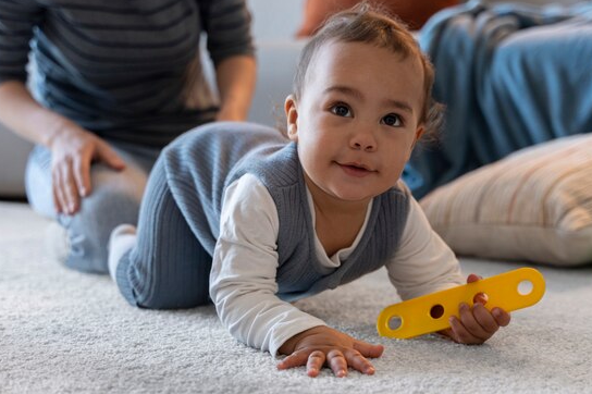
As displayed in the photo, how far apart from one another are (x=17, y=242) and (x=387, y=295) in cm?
75

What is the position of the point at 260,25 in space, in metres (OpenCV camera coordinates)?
(-0.10, -0.48, 2.54)

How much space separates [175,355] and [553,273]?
2.28ft

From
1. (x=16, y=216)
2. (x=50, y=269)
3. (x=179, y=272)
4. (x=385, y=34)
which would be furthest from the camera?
(x=16, y=216)

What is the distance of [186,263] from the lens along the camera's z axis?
1.10 metres

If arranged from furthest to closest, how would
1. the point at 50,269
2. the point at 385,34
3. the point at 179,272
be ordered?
the point at 50,269 → the point at 179,272 → the point at 385,34

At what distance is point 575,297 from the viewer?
1.19 metres

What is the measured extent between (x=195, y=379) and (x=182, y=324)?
0.73 feet

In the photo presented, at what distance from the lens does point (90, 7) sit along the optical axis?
4.49 feet

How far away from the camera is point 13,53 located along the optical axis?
1.44m

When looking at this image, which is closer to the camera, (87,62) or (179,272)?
(179,272)

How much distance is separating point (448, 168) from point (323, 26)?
3.01ft

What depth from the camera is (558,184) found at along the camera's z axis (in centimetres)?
138

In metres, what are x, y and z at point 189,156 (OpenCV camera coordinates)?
(-0.13, -0.05, 1.09)

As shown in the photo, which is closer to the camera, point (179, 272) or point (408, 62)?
point (408, 62)

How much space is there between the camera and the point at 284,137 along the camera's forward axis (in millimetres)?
1094

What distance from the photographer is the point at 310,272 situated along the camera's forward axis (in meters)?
0.98

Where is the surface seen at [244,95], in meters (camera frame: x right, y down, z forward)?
(-0.09, -0.17, 1.52)

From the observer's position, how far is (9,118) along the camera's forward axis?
1.43 meters

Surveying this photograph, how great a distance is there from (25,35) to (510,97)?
0.91 meters

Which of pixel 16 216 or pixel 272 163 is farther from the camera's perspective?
pixel 16 216

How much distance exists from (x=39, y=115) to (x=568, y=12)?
110 cm

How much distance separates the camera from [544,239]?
137 centimetres
